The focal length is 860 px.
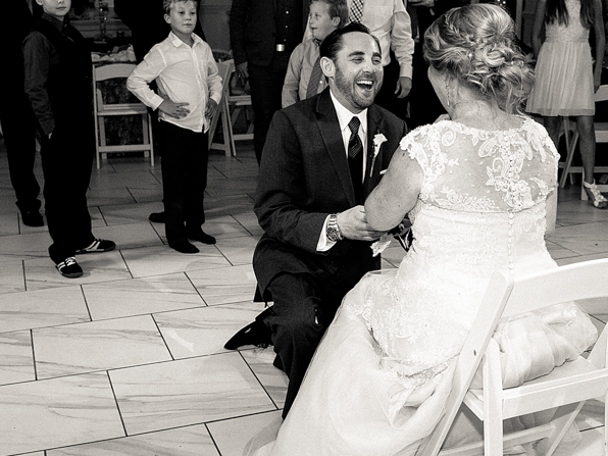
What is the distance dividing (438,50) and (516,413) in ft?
2.96

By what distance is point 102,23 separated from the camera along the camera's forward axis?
11.0m

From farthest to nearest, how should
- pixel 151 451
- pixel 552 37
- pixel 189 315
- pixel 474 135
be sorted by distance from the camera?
1. pixel 552 37
2. pixel 189 315
3. pixel 151 451
4. pixel 474 135

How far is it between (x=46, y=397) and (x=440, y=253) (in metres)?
1.60

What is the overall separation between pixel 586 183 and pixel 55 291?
3521mm

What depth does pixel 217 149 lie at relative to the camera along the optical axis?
776 centimetres

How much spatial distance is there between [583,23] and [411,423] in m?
4.26

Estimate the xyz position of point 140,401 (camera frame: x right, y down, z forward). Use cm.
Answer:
(-57, 60, 302)

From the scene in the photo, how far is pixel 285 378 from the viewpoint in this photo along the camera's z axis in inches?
124

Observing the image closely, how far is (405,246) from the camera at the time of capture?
2.73 m

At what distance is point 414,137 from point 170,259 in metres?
2.67

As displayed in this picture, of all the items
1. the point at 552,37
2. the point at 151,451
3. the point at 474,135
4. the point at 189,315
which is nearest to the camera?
the point at 474,135

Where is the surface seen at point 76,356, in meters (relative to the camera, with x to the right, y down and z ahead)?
(-0.89, 0.50, 3.39)

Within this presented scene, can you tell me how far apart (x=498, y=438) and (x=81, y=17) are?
39.5 feet

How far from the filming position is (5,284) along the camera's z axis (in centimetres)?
425

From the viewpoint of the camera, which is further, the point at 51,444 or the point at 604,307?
the point at 604,307

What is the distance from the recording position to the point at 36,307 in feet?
12.9

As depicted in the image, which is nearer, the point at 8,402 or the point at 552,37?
the point at 8,402

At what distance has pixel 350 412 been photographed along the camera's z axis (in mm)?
2190

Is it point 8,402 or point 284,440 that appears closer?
point 284,440

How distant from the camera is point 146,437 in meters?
2.77

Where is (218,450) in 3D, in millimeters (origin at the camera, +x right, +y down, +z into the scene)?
(-262, 686, 2673)

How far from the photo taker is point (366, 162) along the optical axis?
2.81m
